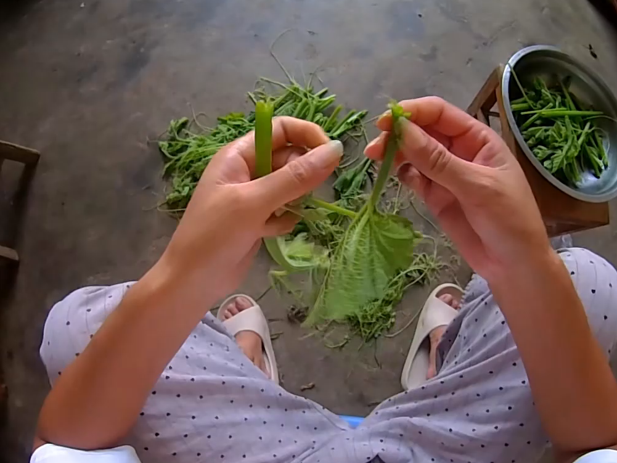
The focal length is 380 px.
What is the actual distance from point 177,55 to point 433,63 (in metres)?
0.654

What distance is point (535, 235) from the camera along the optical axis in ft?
0.630

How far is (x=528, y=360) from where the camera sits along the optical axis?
0.240m

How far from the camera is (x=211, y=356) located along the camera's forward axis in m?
0.422

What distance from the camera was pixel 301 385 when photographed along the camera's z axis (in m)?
0.775

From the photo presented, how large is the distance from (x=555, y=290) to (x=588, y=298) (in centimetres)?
12.0

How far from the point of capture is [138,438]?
0.306 metres

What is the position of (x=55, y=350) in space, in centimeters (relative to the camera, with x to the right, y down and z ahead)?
(-23.9, 10.4, 28.7)

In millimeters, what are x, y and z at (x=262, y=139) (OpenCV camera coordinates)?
(-25, -52, 207)

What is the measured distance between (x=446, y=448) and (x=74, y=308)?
423 mm

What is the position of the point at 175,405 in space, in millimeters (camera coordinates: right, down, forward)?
(-135, 171, 335)

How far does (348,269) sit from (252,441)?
0.967ft

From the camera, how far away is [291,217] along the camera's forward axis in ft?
0.803

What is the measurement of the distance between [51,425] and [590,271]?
19.31 inches

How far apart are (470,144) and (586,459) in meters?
0.275

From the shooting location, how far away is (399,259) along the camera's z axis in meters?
0.211

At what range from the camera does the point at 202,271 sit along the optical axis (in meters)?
0.203

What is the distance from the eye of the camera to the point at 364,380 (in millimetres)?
773
